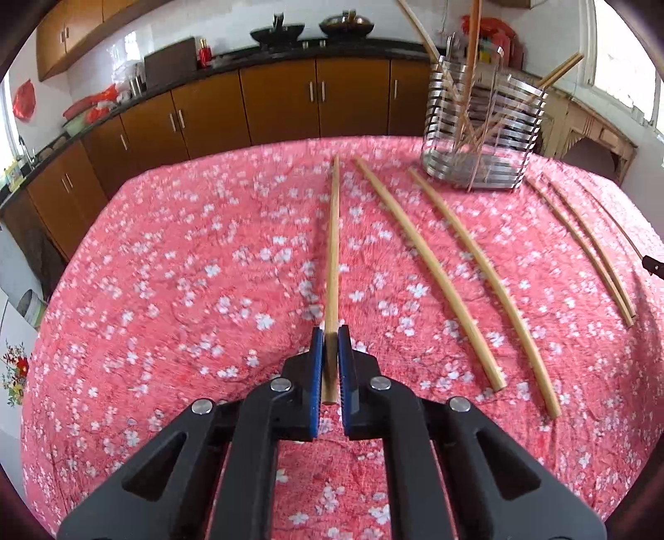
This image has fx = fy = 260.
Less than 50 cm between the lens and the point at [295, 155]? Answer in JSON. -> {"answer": true}
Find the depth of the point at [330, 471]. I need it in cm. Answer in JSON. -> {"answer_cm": 8.8}
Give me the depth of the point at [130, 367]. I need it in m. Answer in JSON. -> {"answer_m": 0.116}
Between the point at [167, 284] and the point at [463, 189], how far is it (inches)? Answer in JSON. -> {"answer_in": 11.1}
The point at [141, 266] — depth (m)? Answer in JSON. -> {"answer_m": 0.173}
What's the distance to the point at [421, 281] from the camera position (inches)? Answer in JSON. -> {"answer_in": 6.1}
